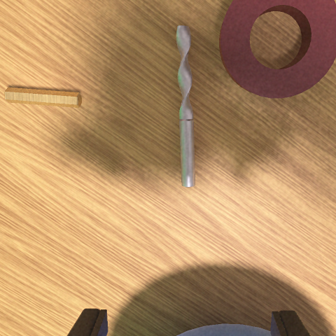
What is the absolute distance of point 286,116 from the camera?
210 mm

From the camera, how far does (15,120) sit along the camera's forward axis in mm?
227

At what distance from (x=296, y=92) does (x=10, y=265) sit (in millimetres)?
226

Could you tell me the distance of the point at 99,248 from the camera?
0.25 m

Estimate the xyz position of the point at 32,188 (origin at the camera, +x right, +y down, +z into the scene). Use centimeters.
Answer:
(-9.2, 1.4, 23.9)

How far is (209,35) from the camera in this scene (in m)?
0.20

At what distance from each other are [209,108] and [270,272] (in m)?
0.12

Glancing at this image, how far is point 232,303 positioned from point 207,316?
2.1 centimetres

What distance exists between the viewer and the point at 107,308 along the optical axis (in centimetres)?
25.9

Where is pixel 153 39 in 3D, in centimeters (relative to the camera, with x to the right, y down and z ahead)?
(-0.8, -7.6, 20.6)

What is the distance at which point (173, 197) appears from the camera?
23.1cm

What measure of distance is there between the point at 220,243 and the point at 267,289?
0.05 metres

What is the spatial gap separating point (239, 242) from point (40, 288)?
0.15 meters

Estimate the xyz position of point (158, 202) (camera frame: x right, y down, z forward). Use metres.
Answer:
(-0.006, 0.023, 0.233)

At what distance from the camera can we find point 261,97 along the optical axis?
0.21 metres

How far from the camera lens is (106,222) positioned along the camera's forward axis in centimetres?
24.0

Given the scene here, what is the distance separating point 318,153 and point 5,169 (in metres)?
0.20

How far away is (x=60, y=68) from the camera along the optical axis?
0.22 metres
